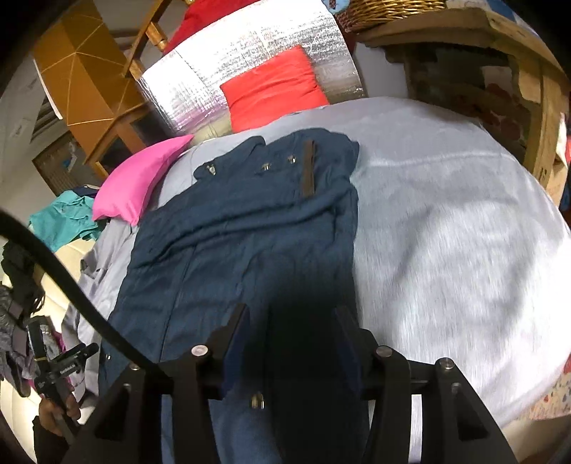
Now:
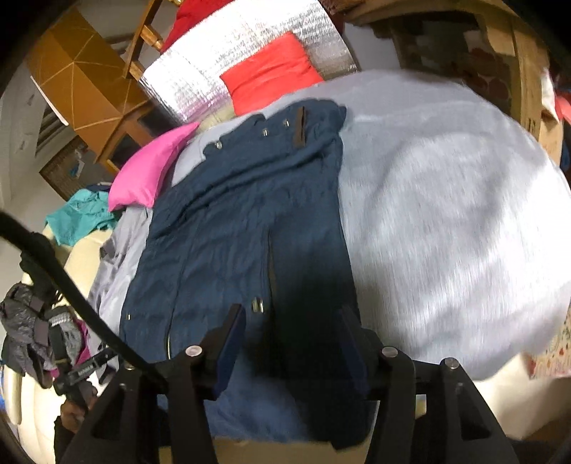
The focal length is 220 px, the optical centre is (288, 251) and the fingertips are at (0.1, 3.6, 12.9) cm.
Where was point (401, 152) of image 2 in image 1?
[427, 220]
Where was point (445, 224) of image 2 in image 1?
[467, 323]
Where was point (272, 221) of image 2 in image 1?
[272, 294]
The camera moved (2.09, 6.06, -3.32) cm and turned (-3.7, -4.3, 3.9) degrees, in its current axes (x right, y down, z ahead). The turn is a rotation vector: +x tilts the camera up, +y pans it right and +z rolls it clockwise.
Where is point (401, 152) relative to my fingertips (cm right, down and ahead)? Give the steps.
In image 1: (427, 220)
Lens distortion: significant, but it mostly cancels in the depth
With the camera's turn undone = (427, 220) rotated by (3.7, 4.3, -3.9) degrees = (450, 193)
Shift in x = 450 - 401 = 49 px
Pixels from centre = 450 - 288 = 162 px
Depth = (focal length × move right - pixels from centre × move ahead) / shift = (220 × 2.09 - 162 × (-3.32)) / 49 = (459.8 - (-537.84)) / 49 = 997.64 / 49 = 20.4 cm
Right of the camera ≈ 12.5 cm
Down from the camera ≈ -11.0 cm
Offset = (right, down, depth) - fingertips = (12.5, -11.0, 20.4) - (0.1, 3.6, 12.9) = (12.4, -14.6, 7.5) cm
Would closing now pinch that exact spot? no
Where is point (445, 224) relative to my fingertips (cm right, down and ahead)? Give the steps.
In image 1: (467, 323)
Lens distortion: too large to triangulate
Depth ≈ 14.5 cm
Right of the camera ≈ 12.8 cm
Down from the camera ≈ -2.2 cm
Offset = (right, down, depth) - fingertips = (12.8, -2.2, 14.5) - (0.1, 3.6, 12.9) = (12.7, -5.8, 1.6) cm
Would closing now pinch that exact spot? no
